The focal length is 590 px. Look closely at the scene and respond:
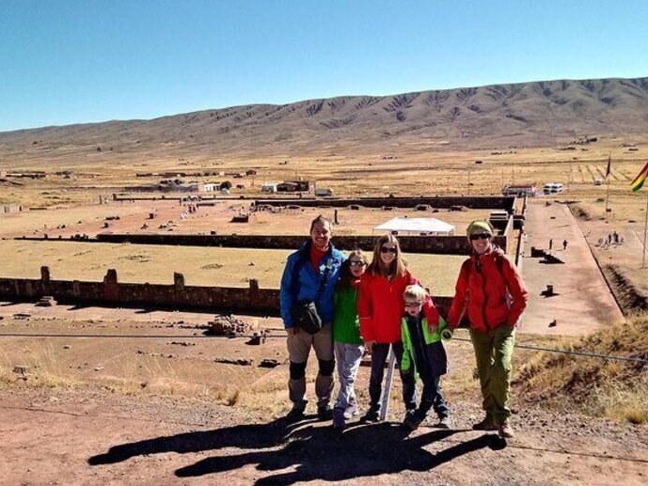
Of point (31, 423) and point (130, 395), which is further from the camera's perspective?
point (130, 395)

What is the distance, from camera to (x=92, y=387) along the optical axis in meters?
7.48

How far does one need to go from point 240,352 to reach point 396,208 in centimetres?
3614

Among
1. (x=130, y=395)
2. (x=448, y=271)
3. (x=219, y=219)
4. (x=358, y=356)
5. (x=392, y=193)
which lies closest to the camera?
(x=358, y=356)

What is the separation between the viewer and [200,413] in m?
6.32

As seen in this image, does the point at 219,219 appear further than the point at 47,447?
Yes

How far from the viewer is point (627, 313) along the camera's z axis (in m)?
17.4

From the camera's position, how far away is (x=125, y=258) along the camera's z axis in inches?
1128

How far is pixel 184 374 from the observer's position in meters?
12.7

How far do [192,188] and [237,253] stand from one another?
1693 inches

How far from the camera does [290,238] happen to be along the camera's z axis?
3112cm

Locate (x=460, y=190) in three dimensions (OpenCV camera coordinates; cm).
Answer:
(1431, -553, 6215)

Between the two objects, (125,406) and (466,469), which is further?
(125,406)

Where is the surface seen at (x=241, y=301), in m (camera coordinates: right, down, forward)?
(-2.62, 1.84, 18.76)

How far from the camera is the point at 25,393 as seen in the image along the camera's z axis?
275 inches

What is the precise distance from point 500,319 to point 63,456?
404 cm

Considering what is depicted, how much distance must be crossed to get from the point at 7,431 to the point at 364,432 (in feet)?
11.5

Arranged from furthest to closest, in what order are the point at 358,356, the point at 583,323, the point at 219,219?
1. the point at 219,219
2. the point at 583,323
3. the point at 358,356

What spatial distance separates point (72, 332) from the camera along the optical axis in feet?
54.0

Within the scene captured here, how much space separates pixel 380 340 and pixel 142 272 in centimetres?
2118

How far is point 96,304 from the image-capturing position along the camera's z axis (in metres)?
20.2

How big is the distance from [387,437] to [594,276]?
66.6ft

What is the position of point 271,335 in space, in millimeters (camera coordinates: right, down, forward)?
(-1400, 2450, 15791)
